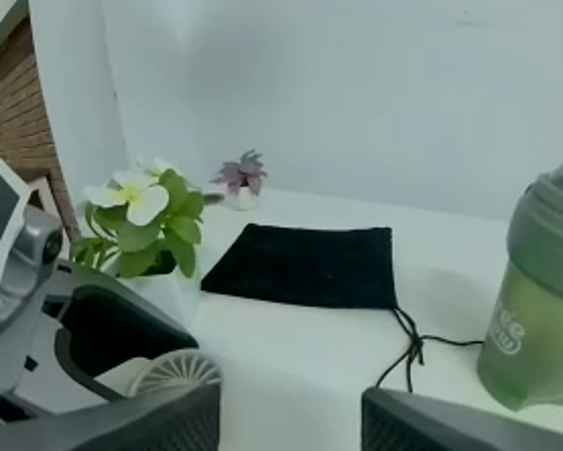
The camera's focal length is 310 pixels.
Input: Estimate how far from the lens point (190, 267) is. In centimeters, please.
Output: 21.9 centimeters.
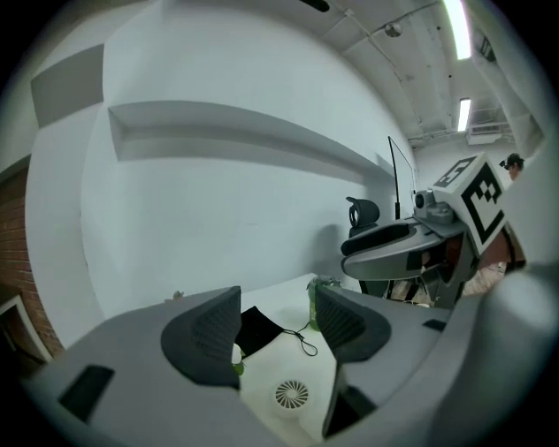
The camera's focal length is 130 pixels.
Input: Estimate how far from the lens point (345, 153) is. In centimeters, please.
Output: 78.3 centimeters.
